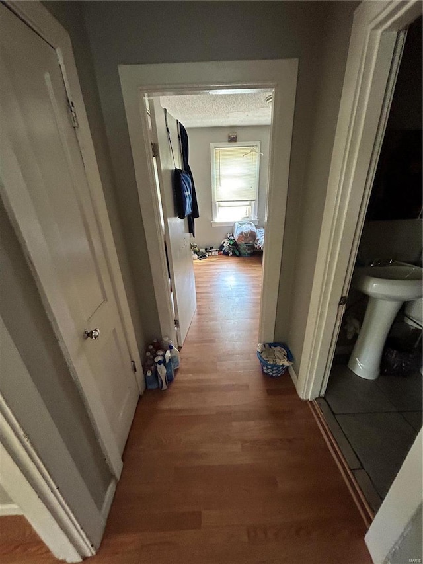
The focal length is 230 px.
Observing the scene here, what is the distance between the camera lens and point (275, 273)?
1685mm

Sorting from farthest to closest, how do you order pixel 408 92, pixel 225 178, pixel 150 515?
1. pixel 225 178
2. pixel 408 92
3. pixel 150 515

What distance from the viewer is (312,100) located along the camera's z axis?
1.27 m

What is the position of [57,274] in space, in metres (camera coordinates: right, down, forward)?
(-0.56, -0.03, 0.83)

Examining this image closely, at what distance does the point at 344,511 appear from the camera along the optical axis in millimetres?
1073

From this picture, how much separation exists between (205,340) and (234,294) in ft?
3.36

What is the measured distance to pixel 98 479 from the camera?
1065 millimetres

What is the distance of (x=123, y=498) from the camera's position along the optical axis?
1.15 m

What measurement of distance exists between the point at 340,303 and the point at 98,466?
58.8 inches

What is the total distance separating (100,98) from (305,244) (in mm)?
1464

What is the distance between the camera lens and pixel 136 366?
1604 mm

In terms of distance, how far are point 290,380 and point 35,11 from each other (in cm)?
233

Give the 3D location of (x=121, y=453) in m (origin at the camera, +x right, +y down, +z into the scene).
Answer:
(-0.52, 0.99, 1.31)

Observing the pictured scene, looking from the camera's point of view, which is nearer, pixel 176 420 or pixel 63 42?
pixel 63 42

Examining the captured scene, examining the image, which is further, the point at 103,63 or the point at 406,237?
the point at 406,237

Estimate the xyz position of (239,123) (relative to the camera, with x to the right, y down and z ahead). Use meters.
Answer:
(0.49, -2.76, 3.94)

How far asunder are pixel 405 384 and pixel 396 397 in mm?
177

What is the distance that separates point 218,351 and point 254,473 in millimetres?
971

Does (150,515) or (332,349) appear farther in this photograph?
(332,349)

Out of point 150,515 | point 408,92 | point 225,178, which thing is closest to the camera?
point 150,515

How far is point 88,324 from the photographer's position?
3.39 feet

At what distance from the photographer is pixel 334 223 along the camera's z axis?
44.6 inches

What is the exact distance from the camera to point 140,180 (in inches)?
55.7
